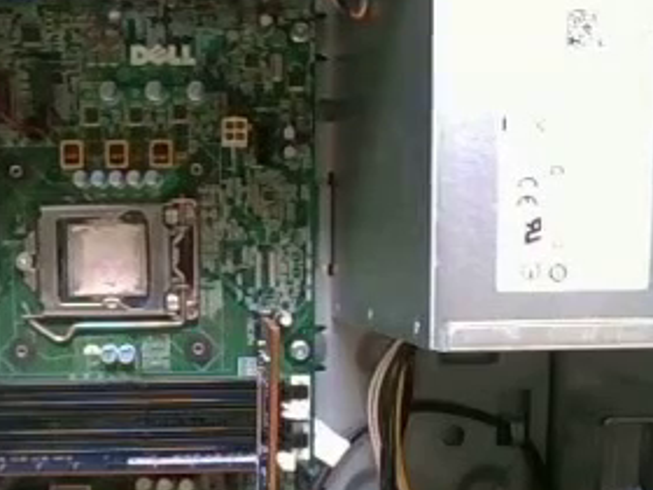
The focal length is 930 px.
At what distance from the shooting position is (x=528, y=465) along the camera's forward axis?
42.3 cm

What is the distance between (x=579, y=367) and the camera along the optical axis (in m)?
0.39

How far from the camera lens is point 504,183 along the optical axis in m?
0.26

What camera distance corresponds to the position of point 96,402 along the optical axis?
37.6 centimetres

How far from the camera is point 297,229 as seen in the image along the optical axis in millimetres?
398

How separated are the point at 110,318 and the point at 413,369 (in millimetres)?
135

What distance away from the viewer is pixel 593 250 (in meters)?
0.27

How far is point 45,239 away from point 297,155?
0.11 meters

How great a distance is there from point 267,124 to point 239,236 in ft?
0.16

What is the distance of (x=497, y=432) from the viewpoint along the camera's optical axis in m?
0.42

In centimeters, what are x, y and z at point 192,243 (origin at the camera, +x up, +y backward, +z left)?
(0.0, -38.7, 5.6)

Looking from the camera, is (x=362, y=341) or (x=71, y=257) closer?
(x=71, y=257)

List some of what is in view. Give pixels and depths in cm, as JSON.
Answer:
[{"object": "square silver processor chip", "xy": [103, 255], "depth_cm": 37.9}, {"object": "motherboard", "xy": [29, 92], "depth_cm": 38.1}]

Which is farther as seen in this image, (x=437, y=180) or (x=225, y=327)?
(x=225, y=327)

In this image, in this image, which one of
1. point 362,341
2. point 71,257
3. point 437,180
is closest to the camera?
point 437,180

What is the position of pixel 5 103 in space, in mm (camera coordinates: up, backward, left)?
(59, -378, 132)

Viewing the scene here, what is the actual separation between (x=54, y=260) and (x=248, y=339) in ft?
0.29

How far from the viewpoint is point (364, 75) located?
13.66 inches
